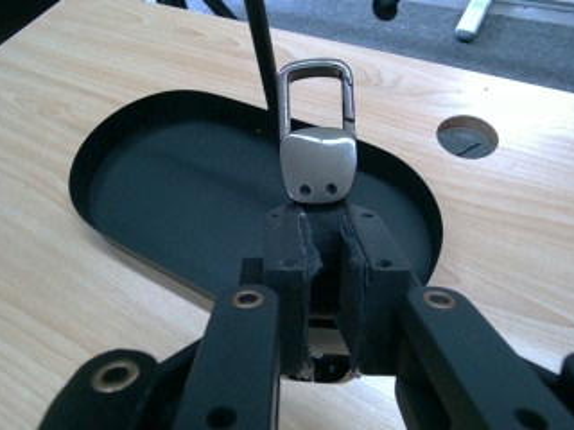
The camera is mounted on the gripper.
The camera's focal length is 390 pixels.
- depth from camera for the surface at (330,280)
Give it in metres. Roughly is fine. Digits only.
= 0.09
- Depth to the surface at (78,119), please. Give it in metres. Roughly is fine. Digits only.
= 0.39
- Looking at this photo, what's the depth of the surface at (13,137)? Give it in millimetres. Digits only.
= 387
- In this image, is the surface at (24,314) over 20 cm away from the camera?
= yes
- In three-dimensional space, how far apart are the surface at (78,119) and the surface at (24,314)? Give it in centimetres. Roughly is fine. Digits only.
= 20
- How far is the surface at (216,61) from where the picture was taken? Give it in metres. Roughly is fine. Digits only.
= 0.42
